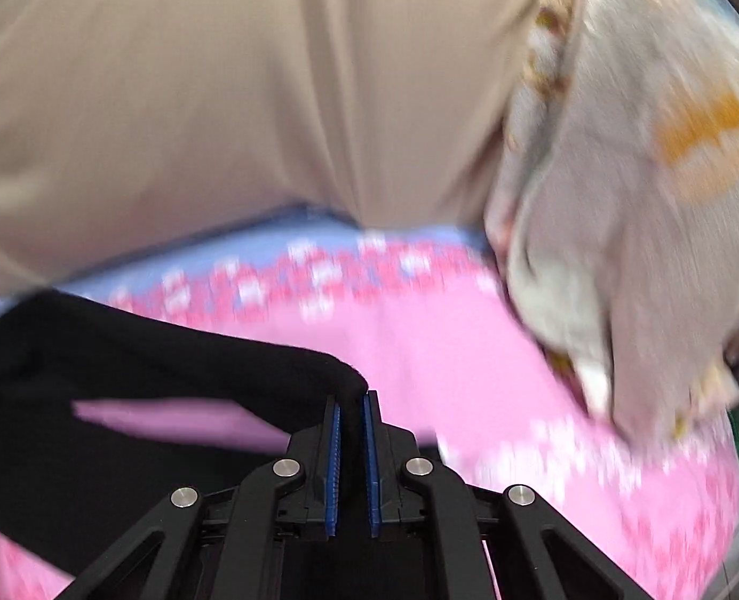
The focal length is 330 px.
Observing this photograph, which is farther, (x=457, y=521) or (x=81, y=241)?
(x=81, y=241)

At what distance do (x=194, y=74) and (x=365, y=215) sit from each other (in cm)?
28.6

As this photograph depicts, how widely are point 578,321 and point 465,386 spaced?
5.76 inches

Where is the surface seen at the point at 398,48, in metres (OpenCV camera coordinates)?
(0.034, -0.267, 0.272)

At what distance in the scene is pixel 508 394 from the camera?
0.764 ft

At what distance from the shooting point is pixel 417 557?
0.14m

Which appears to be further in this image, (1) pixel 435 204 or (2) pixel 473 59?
(1) pixel 435 204

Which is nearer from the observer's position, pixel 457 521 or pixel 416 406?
pixel 457 521

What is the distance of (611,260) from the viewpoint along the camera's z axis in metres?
0.25

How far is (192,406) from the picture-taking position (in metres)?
0.23

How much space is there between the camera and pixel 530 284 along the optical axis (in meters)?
0.32

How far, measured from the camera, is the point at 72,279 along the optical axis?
0.42 meters

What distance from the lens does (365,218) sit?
43.5 cm

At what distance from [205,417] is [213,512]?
186 mm

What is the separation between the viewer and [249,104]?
304 millimetres

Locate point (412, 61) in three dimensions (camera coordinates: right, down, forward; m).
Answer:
(0.049, -0.256, 0.282)

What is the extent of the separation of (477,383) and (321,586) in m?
0.18

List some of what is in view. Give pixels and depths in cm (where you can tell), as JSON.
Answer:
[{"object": "pants", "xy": [111, 364]}, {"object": "grey printed blanket", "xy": [644, 203]}, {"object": "sheet", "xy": [458, 348], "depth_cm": 27.3}]
